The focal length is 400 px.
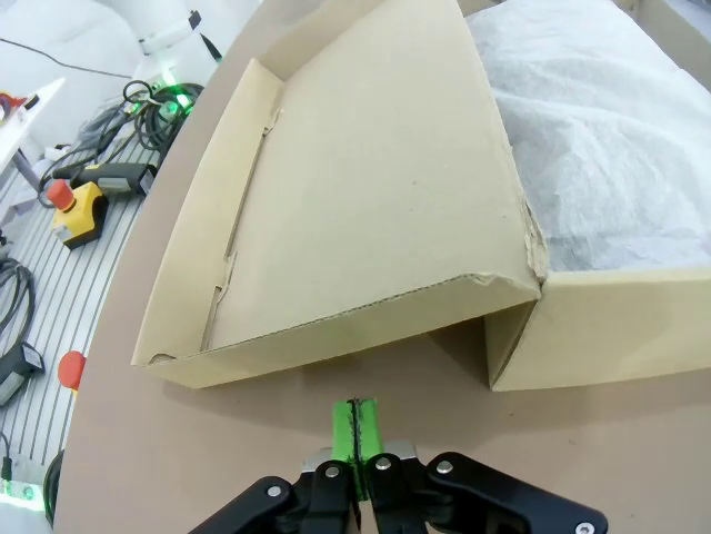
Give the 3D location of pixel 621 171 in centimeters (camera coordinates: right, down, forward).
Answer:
(12.9, -5.0, 16.1)

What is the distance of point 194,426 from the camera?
22.7 cm

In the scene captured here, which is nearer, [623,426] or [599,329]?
[599,329]

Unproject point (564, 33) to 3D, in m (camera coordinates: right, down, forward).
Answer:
(0.139, -0.159, 0.208)

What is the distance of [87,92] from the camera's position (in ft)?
5.36

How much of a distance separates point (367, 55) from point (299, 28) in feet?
0.42

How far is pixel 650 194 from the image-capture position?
6.12 inches

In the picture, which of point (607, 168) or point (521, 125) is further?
point (521, 125)

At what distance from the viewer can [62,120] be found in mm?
1659

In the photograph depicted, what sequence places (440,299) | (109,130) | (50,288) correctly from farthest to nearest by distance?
1. (109,130)
2. (50,288)
3. (440,299)

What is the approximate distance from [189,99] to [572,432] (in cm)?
71.8

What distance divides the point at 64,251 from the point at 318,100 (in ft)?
1.74

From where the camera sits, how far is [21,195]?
1180 millimetres

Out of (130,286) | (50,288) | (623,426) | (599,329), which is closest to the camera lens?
(599,329)

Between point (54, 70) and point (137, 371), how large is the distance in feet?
7.05

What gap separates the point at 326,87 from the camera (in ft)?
0.99

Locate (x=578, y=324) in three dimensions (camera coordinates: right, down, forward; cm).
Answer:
(7.9, 1.7, 12.7)

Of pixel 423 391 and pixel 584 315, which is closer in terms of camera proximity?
pixel 584 315

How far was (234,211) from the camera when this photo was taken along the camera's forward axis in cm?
30.3

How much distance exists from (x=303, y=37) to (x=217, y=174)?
180 mm

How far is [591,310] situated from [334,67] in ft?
0.94

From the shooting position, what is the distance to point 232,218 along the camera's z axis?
299 millimetres

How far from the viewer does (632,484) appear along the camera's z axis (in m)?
0.17
